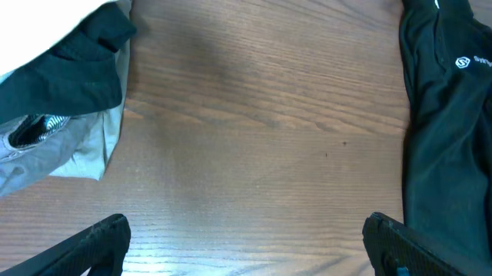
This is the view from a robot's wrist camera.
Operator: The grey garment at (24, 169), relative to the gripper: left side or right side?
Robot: Left.
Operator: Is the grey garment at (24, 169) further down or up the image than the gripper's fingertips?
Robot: Up.
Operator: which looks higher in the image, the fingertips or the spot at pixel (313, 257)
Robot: The fingertips.
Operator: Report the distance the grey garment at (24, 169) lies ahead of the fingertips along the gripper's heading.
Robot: 4.2 inches.
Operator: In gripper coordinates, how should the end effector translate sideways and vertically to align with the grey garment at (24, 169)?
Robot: Left by 7.4 inches, down by 1.8 inches.
